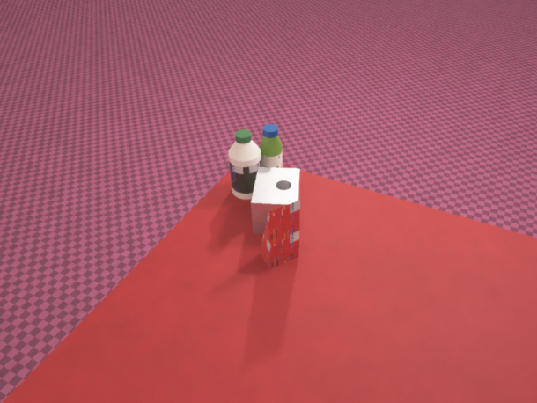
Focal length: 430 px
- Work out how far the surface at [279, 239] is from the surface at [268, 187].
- 12 centimetres
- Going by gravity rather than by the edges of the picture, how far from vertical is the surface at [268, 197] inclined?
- 90 degrees
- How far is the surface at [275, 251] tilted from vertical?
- 0 degrees
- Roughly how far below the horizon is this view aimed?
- 41 degrees
